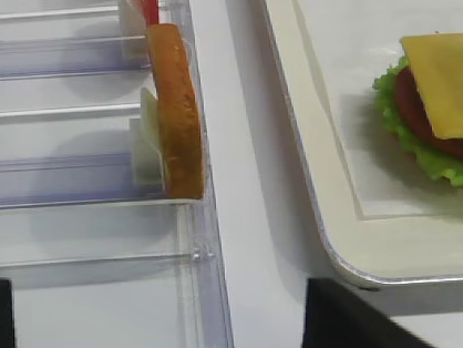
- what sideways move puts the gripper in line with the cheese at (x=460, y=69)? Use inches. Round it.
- Best guess: 7 inches right.
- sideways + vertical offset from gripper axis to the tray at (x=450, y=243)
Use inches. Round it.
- It's 6 inches right and 3 inches down in the gripper's frame.
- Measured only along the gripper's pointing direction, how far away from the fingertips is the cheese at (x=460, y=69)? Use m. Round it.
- 0.22 metres.
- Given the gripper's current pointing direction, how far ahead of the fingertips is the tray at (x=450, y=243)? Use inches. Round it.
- Around 7 inches to go.
